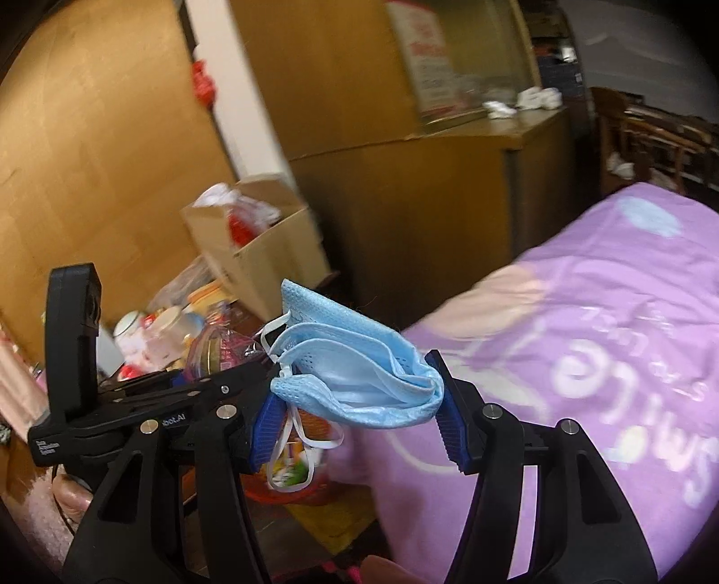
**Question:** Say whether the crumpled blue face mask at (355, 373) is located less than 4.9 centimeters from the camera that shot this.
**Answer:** no

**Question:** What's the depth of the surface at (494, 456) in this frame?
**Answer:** The surface at (494, 456) is at a depth of 5.4 centimeters.

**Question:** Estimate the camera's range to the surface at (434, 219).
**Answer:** The z-distance from the camera to the surface at (434, 219) is 43.5 centimeters.

